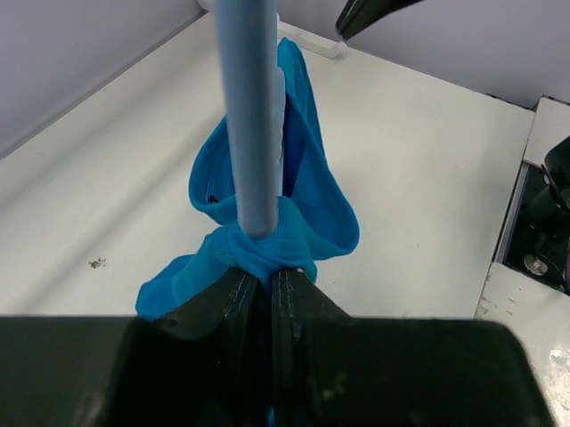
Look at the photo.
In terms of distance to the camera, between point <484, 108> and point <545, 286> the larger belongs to point <484, 108>.
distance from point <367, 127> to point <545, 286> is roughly 34.3 centimetres
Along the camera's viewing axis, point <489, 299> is 43.0 centimetres out.
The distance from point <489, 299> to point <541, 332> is 6.4 centimetres.
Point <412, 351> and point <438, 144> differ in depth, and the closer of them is point <412, 351>.
